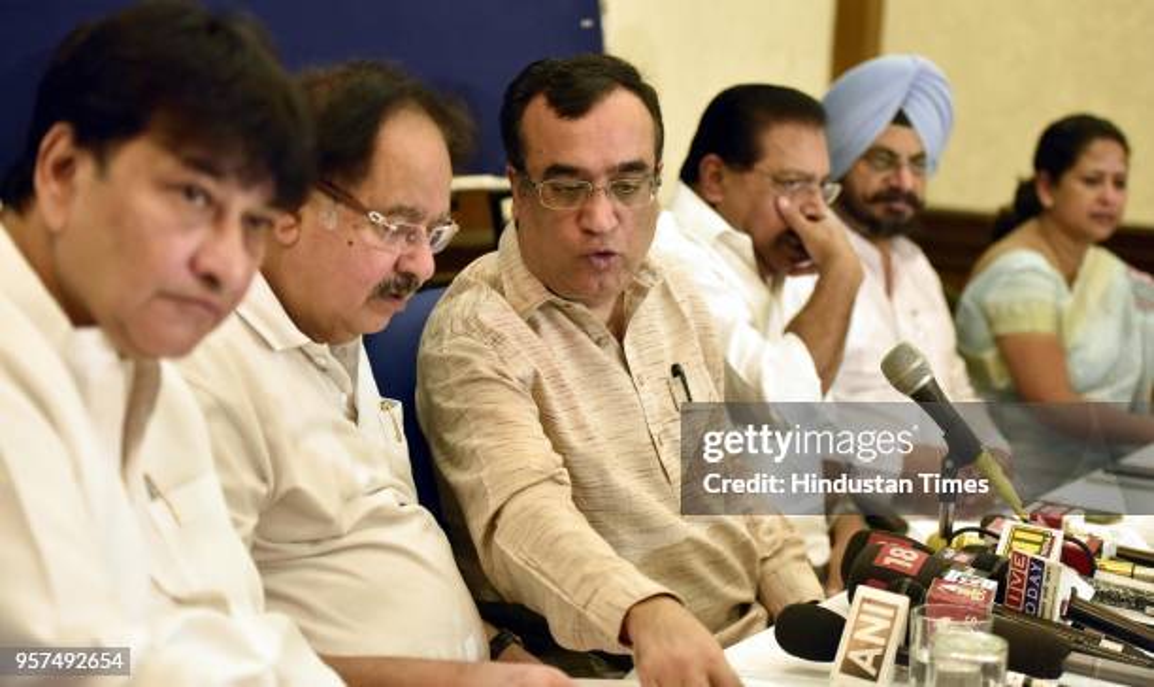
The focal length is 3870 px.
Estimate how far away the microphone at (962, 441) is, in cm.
328.6
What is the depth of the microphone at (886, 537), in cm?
326.2
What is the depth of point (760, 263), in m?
4.033
